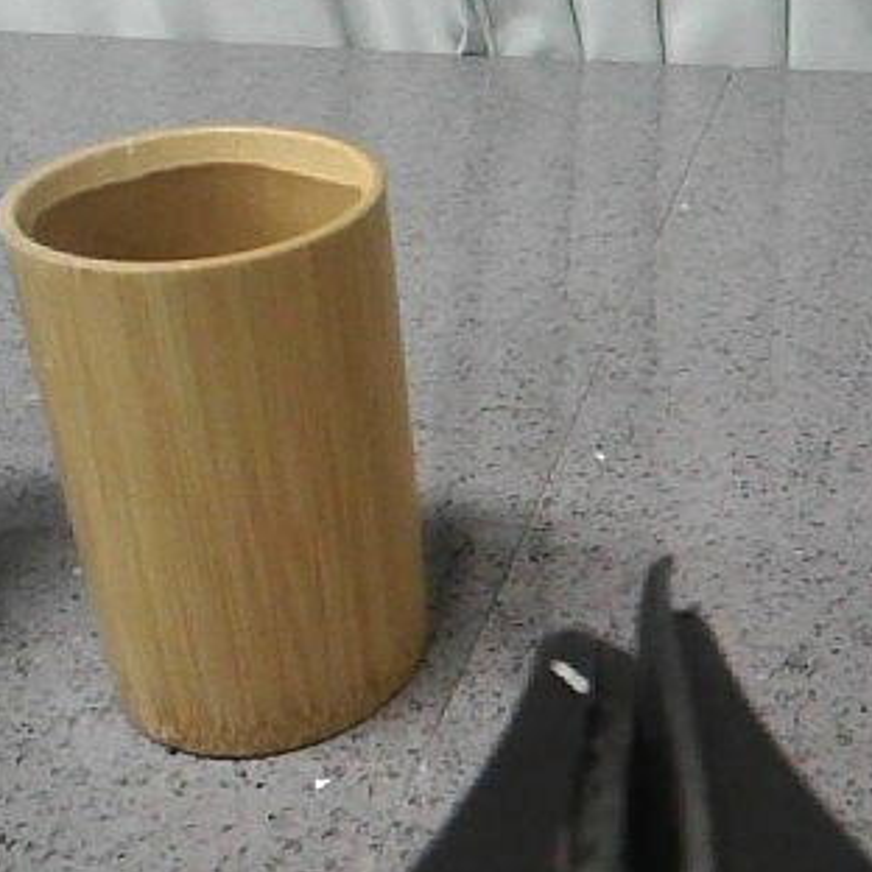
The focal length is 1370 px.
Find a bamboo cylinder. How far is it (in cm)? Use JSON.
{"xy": [205, 272], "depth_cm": 27.1}
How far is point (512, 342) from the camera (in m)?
0.507
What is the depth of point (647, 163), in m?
0.657
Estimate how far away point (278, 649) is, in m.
0.317
